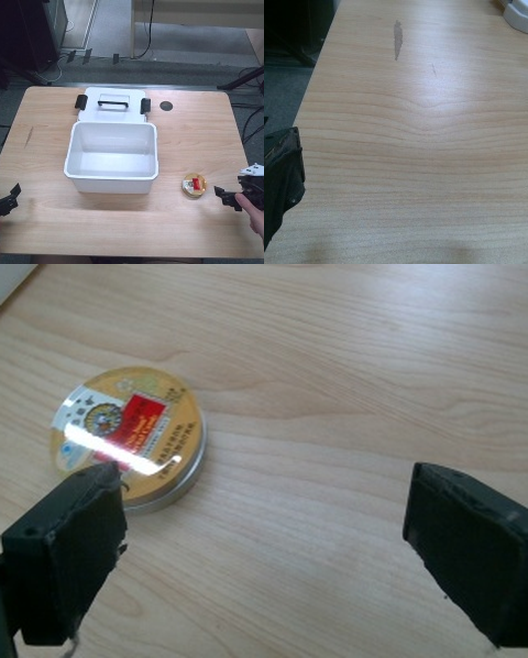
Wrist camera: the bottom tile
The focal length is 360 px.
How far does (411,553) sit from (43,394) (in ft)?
0.67

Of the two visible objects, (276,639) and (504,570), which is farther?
(276,639)

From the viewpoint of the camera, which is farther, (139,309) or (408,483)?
(139,309)

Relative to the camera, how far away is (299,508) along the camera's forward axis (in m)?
0.17

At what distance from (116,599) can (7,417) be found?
11.9cm

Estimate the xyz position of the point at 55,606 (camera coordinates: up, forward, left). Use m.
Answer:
(-0.027, 0.063, 0.039)

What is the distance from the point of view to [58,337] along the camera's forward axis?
0.677 ft

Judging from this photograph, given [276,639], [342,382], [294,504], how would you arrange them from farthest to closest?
[342,382], [294,504], [276,639]

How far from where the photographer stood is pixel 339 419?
0.617 ft

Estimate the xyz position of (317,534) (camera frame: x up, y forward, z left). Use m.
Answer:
(-0.033, 0.164, -0.024)

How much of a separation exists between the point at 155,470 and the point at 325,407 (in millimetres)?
94

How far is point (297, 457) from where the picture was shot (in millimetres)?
179

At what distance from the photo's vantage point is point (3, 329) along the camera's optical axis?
0.21m

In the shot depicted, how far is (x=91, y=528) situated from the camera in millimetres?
74

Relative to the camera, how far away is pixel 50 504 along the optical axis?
7.0 cm

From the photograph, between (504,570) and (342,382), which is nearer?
(504,570)

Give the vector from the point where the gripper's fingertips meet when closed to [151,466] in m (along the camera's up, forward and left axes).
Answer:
(0.004, 0.037, 0.048)

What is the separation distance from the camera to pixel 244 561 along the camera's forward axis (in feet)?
0.52

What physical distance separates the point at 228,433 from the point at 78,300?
13.8cm

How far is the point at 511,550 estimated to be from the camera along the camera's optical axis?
66mm

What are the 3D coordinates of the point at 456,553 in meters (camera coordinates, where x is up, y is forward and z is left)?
(-0.020, 0.080, -0.041)

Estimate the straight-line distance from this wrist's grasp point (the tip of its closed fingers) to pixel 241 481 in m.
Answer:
0.06

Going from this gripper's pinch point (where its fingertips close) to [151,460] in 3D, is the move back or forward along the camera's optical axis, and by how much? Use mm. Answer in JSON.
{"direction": "forward", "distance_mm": 38}

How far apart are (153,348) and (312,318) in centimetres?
9.5

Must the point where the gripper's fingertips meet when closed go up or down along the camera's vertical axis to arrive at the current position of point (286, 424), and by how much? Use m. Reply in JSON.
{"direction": "up", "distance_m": 0.025}

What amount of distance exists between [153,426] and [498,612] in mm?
135

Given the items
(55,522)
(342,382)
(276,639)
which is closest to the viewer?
(55,522)
